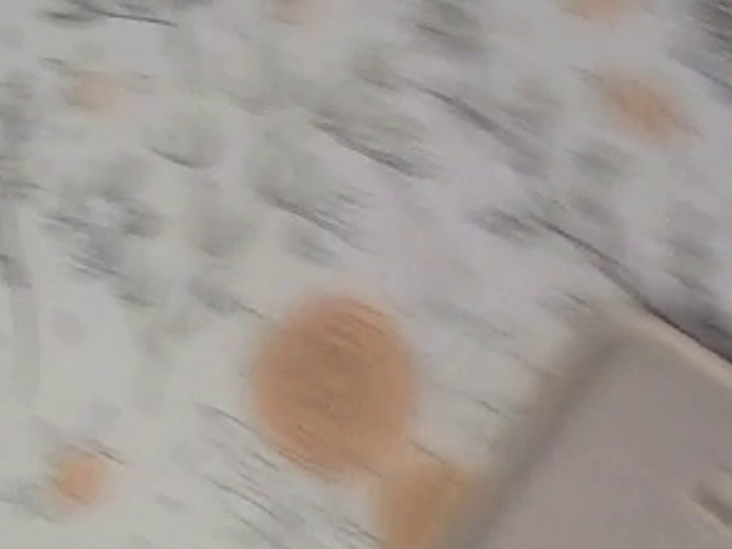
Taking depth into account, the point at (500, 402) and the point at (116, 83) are 12 centimeters apart.
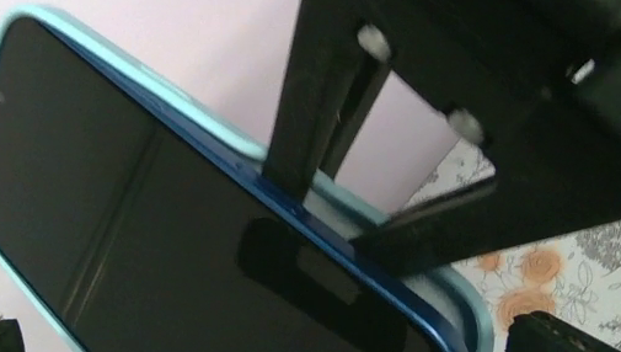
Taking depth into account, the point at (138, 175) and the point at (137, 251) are 2 centimeters apart.
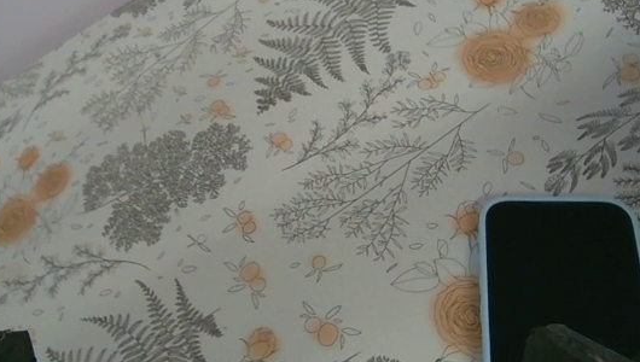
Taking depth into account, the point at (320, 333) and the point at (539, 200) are 14 centimeters apart.
